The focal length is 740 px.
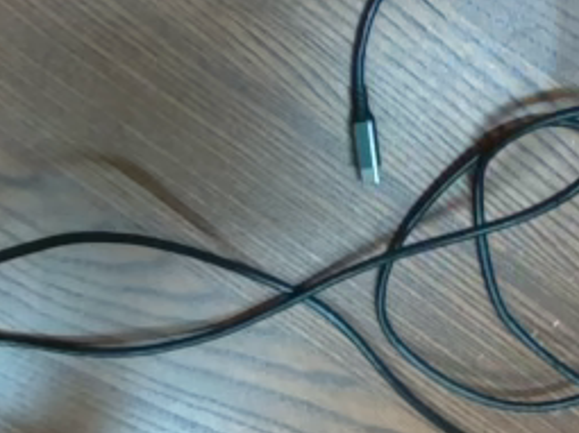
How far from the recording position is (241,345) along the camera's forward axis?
0.362 metres

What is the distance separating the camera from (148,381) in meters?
0.365

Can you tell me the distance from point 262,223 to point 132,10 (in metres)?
0.112

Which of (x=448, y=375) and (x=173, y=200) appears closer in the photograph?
(x=173, y=200)

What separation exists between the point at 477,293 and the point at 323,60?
13.3cm

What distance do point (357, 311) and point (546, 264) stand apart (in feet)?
0.300

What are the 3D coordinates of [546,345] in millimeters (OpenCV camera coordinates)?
(125, 64, 368)

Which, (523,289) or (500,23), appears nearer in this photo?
(500,23)

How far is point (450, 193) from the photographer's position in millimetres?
348

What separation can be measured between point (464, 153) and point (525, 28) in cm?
5.9

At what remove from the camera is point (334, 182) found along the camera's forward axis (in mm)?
345

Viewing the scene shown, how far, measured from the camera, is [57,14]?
1.057ft

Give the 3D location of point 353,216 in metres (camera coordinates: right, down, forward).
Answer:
(0.029, 0.001, 0.349)

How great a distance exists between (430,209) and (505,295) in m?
0.058

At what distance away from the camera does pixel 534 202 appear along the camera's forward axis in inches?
13.84

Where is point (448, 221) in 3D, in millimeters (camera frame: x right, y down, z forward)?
(73, 3, 351)

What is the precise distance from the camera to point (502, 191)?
0.349 metres

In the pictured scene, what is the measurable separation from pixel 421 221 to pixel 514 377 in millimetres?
95

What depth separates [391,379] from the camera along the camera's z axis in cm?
36.9

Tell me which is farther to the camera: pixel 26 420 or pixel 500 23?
pixel 26 420

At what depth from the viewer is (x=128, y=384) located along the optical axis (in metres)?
0.365
